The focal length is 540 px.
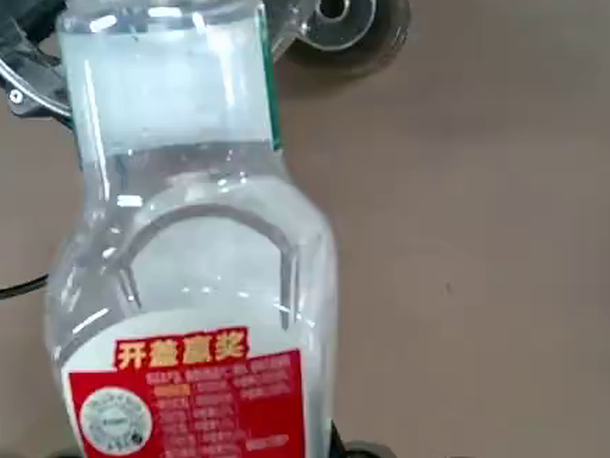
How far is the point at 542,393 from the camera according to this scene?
0.509m

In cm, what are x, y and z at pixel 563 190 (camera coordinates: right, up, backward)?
(21.4, 3.2, -46.5)

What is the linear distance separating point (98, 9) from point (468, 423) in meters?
0.534

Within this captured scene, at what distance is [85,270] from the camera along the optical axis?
9.3 cm

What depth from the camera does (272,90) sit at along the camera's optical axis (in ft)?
0.342

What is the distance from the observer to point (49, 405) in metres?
0.682

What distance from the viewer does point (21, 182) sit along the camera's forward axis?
606 mm

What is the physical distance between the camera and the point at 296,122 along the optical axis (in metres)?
0.509

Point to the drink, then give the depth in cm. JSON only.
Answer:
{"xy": [193, 217], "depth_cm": 9.4}

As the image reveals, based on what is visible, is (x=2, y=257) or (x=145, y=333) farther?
(x=2, y=257)

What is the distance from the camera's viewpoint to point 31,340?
665 millimetres

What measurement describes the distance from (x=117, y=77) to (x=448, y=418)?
0.523m

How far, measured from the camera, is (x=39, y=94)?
0.528ft

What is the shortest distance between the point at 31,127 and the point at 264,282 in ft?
1.922

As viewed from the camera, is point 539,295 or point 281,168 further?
point 539,295

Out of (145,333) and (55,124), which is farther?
(55,124)

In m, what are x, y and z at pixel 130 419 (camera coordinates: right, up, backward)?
(-0.030, -0.033, -0.091)

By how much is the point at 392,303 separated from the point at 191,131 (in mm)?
452
